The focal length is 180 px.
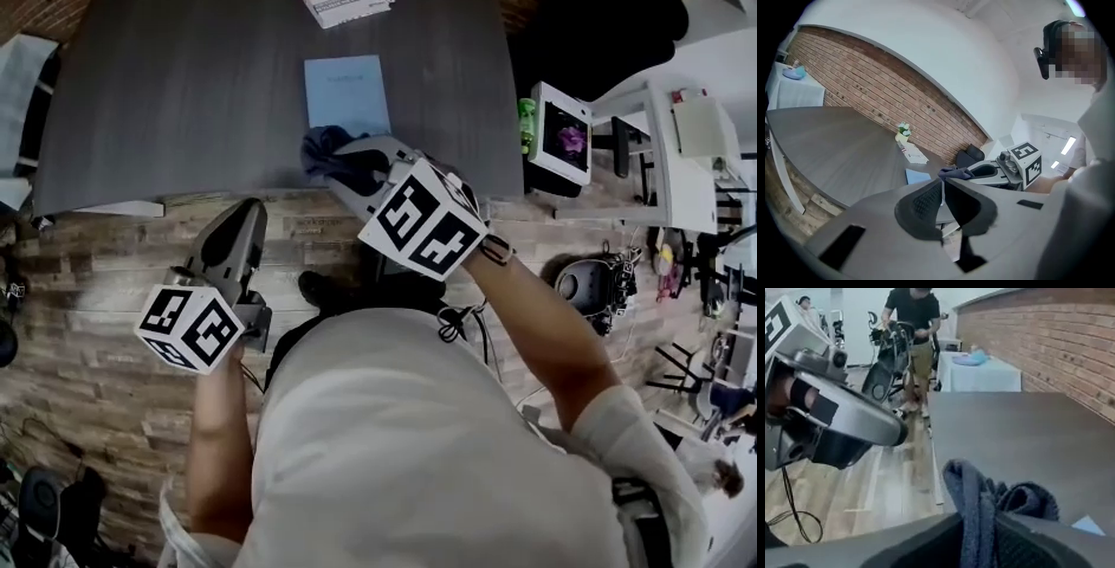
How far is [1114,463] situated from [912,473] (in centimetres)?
133.1

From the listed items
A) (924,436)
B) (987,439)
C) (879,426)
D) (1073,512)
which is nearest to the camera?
(879,426)

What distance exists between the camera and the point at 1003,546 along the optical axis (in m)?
0.081

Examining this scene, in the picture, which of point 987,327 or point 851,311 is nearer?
point 987,327

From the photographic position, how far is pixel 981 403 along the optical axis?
744mm

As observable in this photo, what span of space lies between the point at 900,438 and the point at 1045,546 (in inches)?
5.25

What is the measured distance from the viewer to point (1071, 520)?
27.4 centimetres

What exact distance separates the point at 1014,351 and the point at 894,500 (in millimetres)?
1558

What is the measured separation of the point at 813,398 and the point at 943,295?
163.55 inches

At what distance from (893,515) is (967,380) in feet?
3.544

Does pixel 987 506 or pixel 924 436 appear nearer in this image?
pixel 987 506

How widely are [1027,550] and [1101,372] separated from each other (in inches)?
38.71

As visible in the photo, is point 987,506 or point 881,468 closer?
point 987,506

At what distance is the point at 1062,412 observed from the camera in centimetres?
67.8

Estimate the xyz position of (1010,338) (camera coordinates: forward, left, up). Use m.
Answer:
(1.497, -0.632, 0.851)

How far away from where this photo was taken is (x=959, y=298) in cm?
270.3

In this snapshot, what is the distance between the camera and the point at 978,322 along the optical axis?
2.341 meters

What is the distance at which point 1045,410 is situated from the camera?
69.4 centimetres

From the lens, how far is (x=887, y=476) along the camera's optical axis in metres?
1.428

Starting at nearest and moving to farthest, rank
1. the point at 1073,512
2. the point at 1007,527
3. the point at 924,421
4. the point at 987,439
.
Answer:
the point at 1007,527, the point at 1073,512, the point at 987,439, the point at 924,421

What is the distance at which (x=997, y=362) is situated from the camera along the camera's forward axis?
1.577 metres

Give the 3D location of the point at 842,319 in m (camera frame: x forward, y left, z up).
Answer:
(3.554, 2.223, 2.338)

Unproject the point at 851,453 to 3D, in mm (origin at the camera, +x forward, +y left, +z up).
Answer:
(185, 92, -26)
